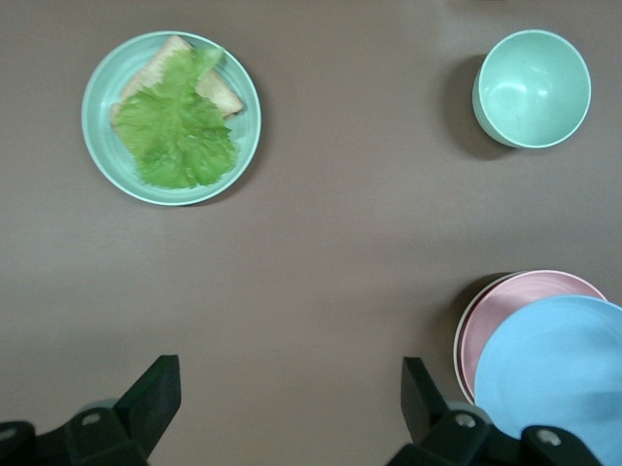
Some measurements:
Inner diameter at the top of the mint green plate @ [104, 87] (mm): 189
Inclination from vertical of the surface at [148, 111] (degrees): 74
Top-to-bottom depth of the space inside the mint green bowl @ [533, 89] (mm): 43
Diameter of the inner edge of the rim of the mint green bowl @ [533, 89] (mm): 123
